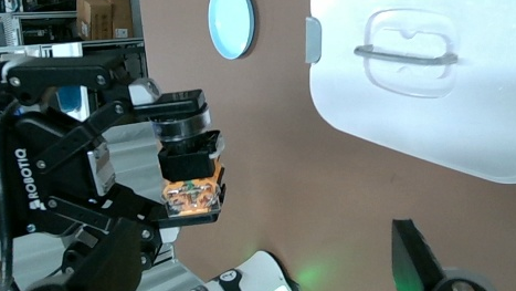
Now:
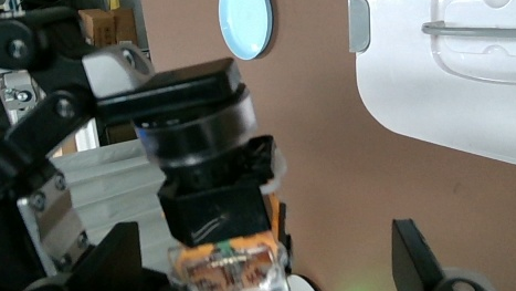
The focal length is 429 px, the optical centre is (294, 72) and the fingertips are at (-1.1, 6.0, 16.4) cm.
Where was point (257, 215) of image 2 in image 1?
[206, 168]
